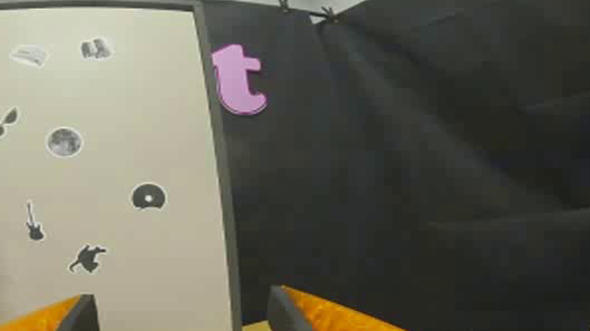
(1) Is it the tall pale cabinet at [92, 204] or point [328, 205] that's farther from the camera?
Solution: Probably point [328, 205].
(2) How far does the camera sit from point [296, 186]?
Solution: I'd say 1294mm.
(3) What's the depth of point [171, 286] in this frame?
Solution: Its depth is about 438mm.
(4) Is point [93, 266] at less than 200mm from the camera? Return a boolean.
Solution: false
